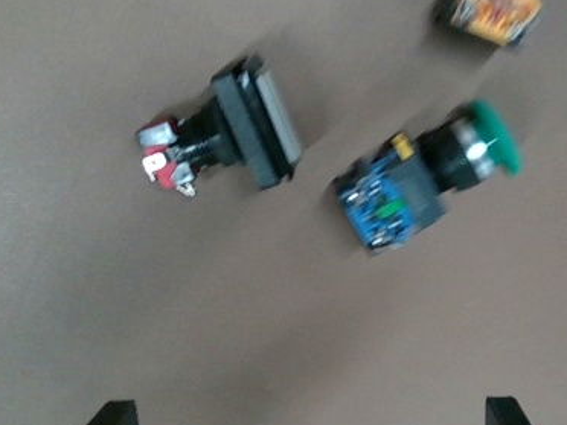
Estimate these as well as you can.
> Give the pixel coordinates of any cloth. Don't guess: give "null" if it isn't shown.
null
> i need the depth for the spot at pixel (339,297)
296 mm
> I'm wondering how far the push buttons near (424,174) is from the spot at pixel (407,148). Don't guess: give "null" if it isn't shown.
13 mm
